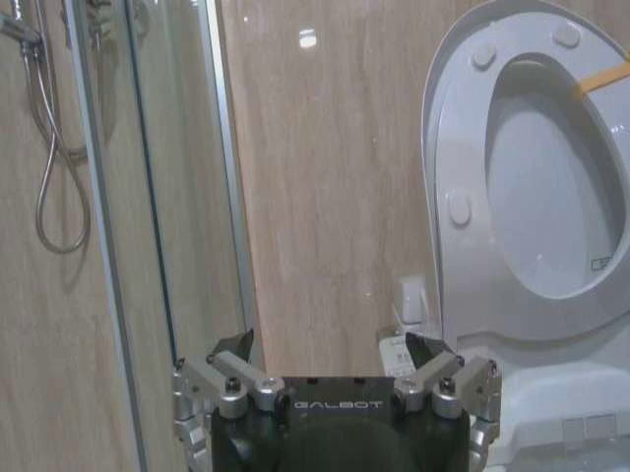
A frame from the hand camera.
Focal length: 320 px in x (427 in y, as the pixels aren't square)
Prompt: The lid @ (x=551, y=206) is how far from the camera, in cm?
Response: approx. 56.3 cm

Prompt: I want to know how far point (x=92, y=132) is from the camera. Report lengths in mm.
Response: approx. 464 mm

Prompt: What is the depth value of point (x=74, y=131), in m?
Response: approx. 0.871 m

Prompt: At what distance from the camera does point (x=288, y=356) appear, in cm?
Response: approx. 89.2 cm

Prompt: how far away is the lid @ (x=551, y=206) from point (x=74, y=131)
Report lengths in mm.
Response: approx. 1146 mm

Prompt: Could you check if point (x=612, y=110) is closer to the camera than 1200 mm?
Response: yes

